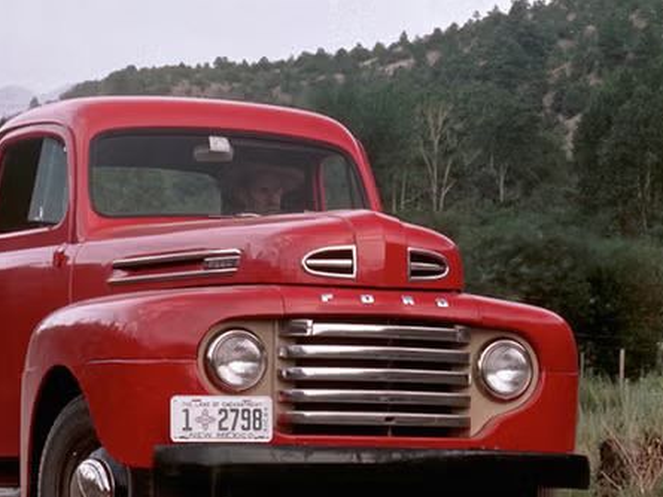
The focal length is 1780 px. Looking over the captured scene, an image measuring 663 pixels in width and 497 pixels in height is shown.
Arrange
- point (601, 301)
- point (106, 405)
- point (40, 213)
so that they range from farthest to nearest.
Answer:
1. point (601, 301)
2. point (40, 213)
3. point (106, 405)

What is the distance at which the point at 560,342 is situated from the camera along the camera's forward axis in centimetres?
800

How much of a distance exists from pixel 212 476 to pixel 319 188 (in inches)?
103

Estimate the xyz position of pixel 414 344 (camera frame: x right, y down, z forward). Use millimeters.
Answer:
(356, 410, 7575)

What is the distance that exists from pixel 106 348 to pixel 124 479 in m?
0.62

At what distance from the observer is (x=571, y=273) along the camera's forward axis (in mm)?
31069

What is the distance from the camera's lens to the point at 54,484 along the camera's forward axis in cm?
786

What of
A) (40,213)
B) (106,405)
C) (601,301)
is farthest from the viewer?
(601,301)

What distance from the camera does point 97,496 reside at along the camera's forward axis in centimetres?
766

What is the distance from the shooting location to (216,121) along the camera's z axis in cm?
898

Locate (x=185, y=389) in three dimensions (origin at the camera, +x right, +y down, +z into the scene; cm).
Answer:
(-59, 57, 715)

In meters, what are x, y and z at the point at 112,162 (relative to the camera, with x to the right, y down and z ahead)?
(-1.07, -0.42, 8.74)

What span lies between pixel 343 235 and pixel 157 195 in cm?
140

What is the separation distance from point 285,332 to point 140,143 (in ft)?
6.23

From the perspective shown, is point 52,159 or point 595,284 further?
point 595,284

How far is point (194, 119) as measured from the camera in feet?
29.3

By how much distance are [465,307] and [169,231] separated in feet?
4.79

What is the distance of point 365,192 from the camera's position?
9.43 m

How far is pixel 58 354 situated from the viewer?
7728 mm

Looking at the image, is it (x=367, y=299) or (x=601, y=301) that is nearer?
(x=367, y=299)

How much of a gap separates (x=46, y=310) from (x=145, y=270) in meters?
0.79

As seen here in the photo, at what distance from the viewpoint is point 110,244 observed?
8.29 meters

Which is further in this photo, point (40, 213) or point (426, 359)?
point (40, 213)
